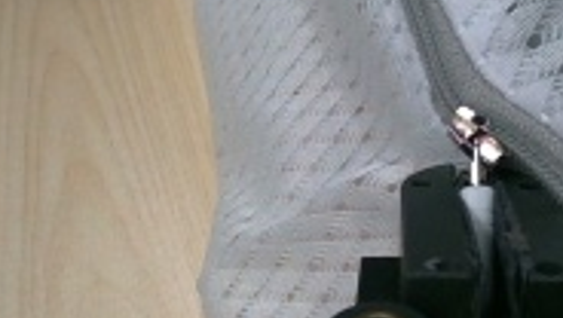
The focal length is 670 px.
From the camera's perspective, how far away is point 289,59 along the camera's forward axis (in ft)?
0.559

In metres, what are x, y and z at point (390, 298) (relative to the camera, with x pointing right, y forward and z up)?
(0.014, 0.081, -0.017)

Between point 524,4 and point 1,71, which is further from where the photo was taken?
point 1,71

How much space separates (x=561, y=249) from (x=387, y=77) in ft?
0.204

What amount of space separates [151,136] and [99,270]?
38mm

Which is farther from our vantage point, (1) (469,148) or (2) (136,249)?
(2) (136,249)

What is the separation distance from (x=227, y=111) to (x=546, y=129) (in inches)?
4.16

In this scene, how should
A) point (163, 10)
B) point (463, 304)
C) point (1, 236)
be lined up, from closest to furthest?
point (463, 304) → point (1, 236) → point (163, 10)

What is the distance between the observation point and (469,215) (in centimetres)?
8.4

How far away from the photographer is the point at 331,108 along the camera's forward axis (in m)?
0.151

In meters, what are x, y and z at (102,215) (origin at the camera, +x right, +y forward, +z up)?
(-0.043, 0.176, -0.014)

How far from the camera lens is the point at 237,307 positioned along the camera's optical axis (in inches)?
5.94

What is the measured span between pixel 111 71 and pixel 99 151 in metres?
0.027

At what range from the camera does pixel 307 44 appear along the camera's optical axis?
16.5 centimetres

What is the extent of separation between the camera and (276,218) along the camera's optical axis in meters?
0.152

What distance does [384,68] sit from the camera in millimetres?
129

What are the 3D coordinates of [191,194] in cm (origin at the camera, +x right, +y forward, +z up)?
(-2.1, 17.1, -0.9)

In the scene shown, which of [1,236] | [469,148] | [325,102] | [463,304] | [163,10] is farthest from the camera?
[163,10]

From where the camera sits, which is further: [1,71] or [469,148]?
[1,71]

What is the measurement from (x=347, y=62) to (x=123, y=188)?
0.069 metres

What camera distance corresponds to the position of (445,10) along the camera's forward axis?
104 mm

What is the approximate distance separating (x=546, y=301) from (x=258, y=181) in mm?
103

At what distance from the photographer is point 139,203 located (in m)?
0.175
